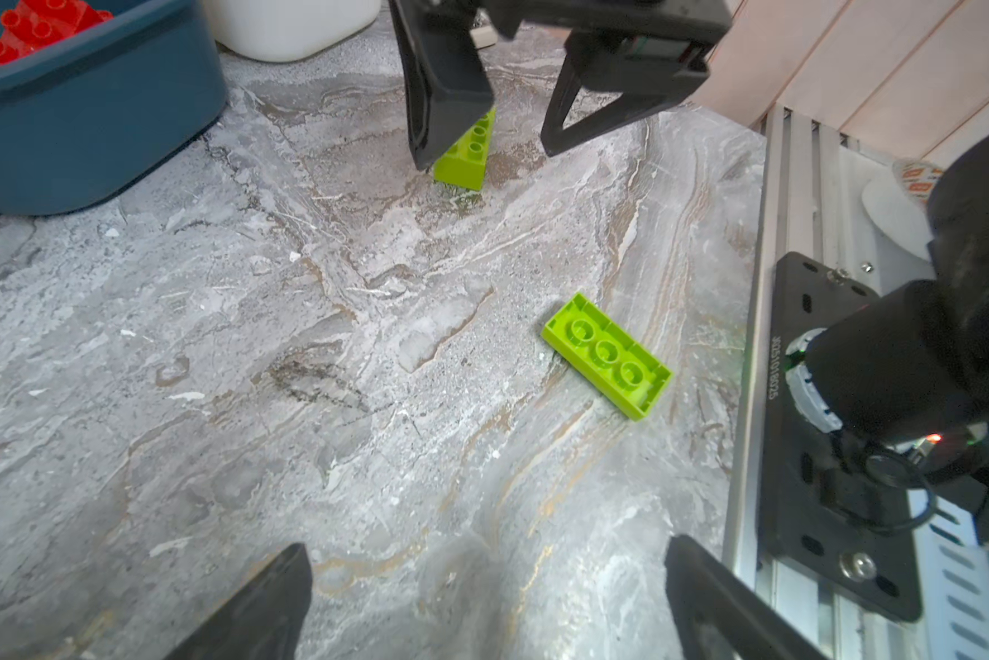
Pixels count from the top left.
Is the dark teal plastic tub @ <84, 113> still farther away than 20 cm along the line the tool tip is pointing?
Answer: No.
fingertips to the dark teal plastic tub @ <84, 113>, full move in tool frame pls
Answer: 17 cm to the left, 10 cm up, 13 cm forward.
